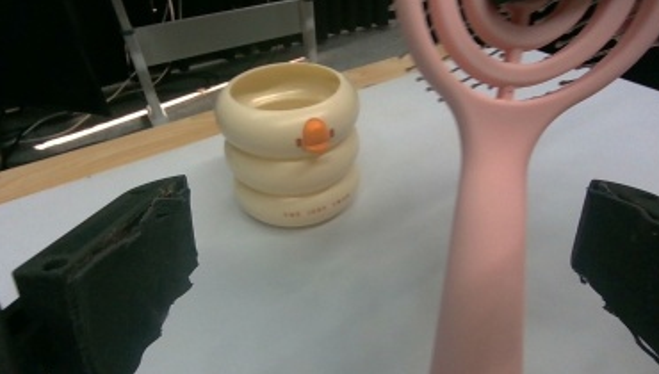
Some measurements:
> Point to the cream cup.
(x=287, y=143)
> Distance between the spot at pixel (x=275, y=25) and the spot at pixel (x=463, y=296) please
Approximately 72.8 inches.
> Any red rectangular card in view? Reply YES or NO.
NO
